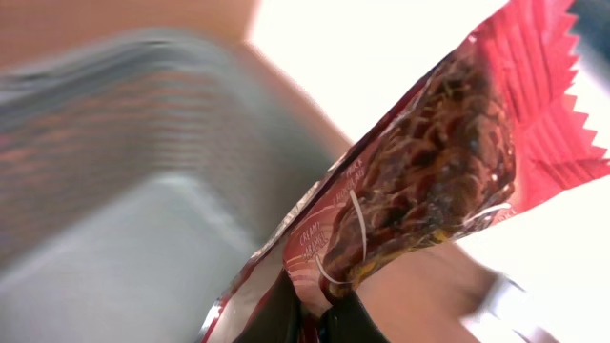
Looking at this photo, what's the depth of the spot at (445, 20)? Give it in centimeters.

47.2

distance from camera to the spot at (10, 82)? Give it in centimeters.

23.1

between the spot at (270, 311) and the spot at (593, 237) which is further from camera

spot at (593, 237)

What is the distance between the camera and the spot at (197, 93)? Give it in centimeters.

33.6

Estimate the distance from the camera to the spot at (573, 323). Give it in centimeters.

64.2

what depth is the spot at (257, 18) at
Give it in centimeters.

66.3

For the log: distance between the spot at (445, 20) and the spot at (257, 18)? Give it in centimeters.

38.4

